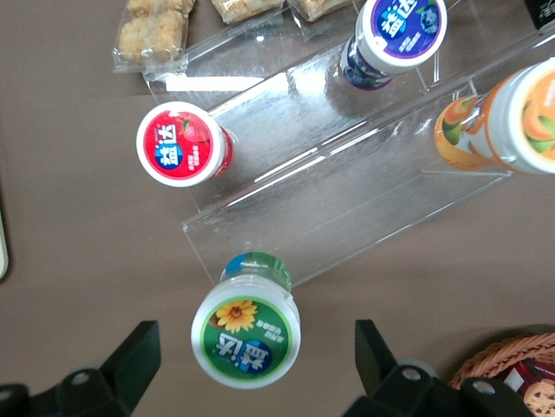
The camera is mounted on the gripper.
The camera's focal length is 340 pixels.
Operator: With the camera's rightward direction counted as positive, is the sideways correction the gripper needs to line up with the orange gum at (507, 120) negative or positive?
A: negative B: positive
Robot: B
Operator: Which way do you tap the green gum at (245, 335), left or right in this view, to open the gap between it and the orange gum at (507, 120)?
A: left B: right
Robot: A
